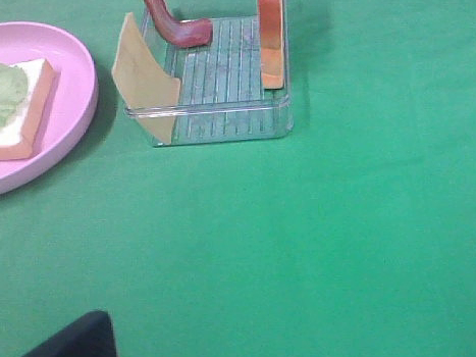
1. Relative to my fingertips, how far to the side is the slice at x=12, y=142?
Roughly 22.9 cm to the left.
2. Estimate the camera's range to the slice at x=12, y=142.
That's 42.0 cm.
